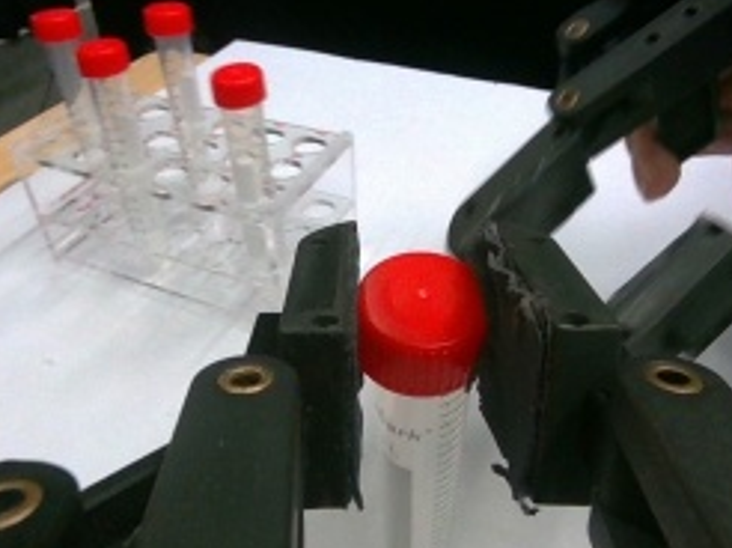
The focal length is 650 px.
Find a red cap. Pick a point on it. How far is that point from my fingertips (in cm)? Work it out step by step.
Where the fingertips would meet: at (415, 300), depth ≈ 11.4 cm
Red cap: at (424, 320), depth ≈ 8.5 cm
Ahead = object depth - fingertip depth = 8.5 - 11.4 = -2.9 cm
Right of the fingertips ≈ -0.1 cm
Down from the fingertips ≈ 0.1 cm
Straight-line distance = √(ahead² + right² + down²) = √((-2.9)² + (-0.1)² + 0.1²) = 2.9 cm
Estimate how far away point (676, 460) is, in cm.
5.6
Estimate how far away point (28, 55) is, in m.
2.174
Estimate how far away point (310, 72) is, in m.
0.550
